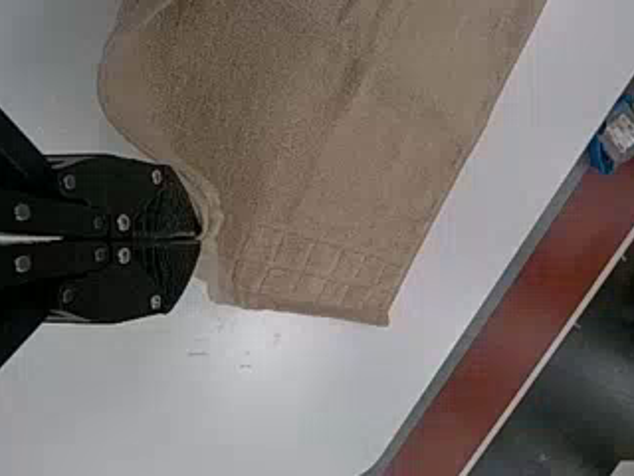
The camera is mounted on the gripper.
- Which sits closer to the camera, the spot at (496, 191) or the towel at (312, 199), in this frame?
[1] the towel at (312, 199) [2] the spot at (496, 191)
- 1
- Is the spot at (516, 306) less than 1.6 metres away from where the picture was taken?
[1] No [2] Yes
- 1
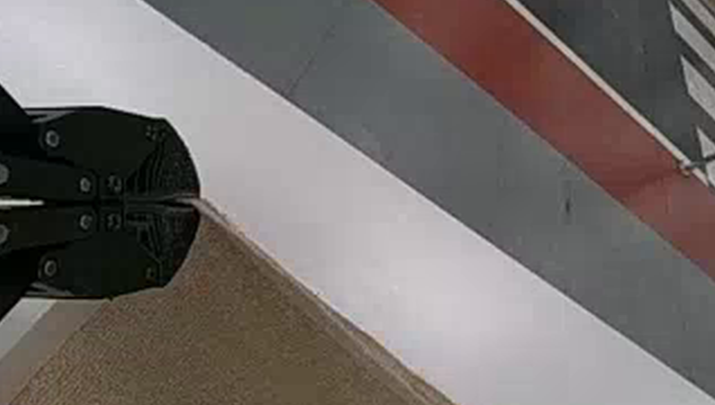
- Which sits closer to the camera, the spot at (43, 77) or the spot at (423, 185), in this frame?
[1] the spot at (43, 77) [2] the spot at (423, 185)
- 1
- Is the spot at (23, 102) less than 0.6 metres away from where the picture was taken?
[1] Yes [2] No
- 1
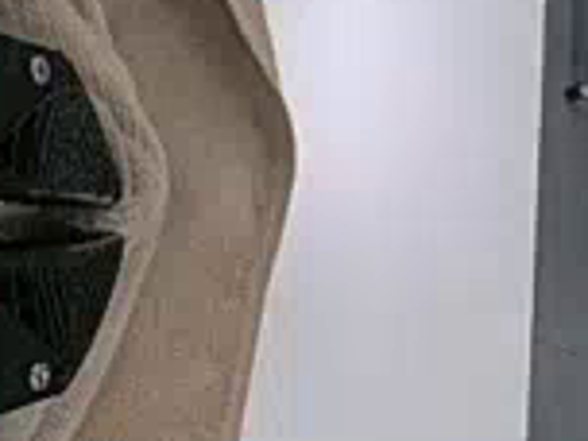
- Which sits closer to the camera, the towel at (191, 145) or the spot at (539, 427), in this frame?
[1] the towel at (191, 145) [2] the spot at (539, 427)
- 1
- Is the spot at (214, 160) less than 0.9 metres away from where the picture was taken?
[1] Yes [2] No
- 1
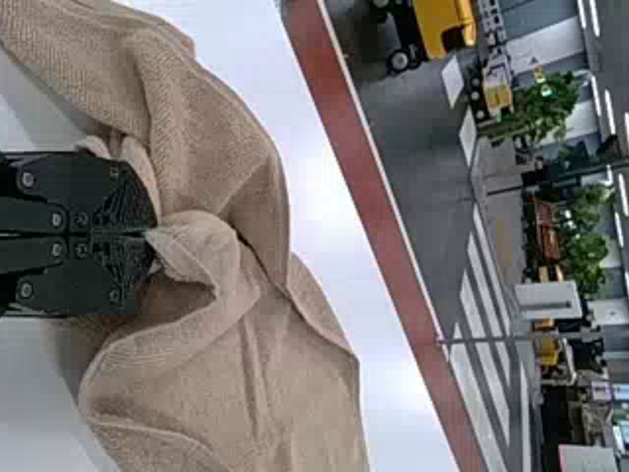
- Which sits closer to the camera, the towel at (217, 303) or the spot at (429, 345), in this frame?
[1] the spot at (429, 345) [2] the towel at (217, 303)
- 2
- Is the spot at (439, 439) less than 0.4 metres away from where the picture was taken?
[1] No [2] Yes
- 1
